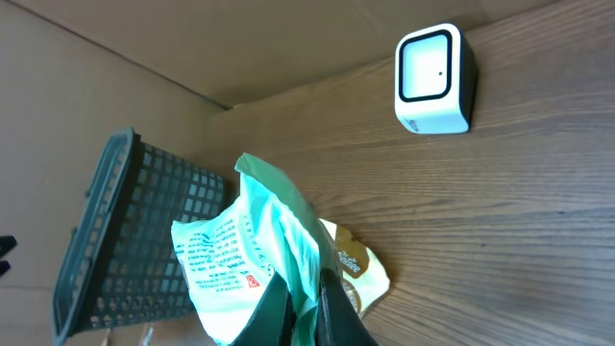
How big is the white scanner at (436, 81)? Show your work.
Real span ≈ 14.0 cm
Endpoints: (436, 25), (436, 133)
Span in pixels = 133 - 25 = 108 px
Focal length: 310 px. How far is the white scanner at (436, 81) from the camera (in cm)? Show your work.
Distance = focal length * real span / span in pixels = 310 * 14.0 / 108 = 40.2 cm
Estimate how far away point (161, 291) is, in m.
0.68
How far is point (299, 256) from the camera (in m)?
0.09
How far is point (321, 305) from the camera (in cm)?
7.8
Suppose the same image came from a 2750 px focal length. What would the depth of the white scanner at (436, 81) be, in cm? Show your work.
Distance = focal length * real span / span in pixels = 2750 * 14.0 / 108 = 356.5 cm
